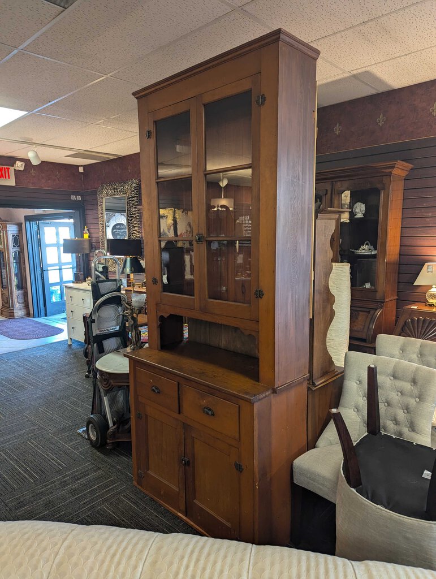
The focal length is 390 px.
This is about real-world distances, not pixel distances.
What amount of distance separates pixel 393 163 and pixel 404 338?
5.61 ft

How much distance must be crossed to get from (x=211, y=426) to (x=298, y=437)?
0.46 meters

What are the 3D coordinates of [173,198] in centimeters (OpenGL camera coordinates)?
(-24, 50, -214)

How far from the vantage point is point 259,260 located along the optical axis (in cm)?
175

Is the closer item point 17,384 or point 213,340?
point 213,340

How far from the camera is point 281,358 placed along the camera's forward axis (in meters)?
1.81

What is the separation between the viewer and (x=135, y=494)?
98.0 inches

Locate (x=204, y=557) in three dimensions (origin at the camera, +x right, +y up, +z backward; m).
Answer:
(-0.03, -0.69, -1.01)

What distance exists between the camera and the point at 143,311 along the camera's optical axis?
3.25 m

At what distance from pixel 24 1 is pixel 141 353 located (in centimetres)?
201

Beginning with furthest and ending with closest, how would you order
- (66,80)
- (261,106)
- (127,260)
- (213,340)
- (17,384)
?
(127,260) → (17,384) → (66,80) → (213,340) → (261,106)

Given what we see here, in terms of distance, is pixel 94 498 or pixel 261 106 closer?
pixel 261 106

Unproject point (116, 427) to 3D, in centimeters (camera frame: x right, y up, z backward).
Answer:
(-79, -107, -305)

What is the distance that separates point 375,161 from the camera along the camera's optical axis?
3.67m

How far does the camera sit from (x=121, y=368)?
2.85 m

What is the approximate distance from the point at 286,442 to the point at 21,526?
1.20 meters

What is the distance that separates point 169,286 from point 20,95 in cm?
257

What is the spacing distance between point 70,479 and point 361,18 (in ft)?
11.3

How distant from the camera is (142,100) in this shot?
2.20 metres

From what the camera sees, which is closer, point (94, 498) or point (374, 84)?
point (94, 498)

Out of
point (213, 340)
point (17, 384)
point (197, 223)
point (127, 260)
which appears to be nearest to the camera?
point (197, 223)

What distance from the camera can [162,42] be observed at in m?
2.58

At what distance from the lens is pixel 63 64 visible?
2.87 metres
